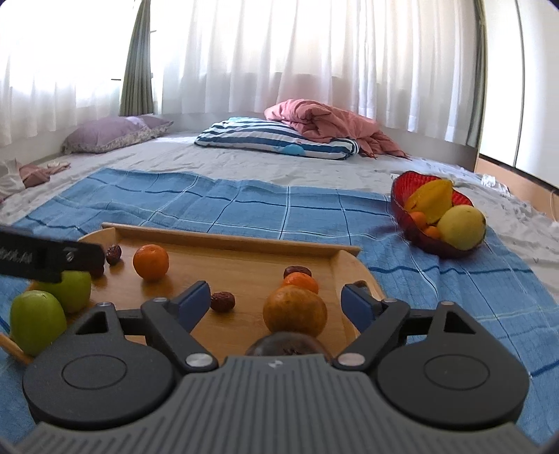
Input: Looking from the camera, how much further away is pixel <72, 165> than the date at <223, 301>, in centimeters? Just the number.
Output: 56.9
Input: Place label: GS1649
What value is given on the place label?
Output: The place label gives GS1649.
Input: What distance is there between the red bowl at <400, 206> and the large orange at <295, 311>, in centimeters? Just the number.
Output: 31.4
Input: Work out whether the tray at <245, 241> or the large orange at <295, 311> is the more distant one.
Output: tray
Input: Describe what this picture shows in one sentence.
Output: A black gripper is in front of a shallow wooden tray of fruit on a blue cloth, with a red basket of fruit to the right and a bed or couch with pillows and curtained windows behind.
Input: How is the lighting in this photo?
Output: Bright, with light from the windows
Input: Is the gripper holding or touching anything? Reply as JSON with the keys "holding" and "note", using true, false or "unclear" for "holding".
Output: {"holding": "unclear", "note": "a dark rounded object sits between the black fingers, but contact can't be made out for sure"}
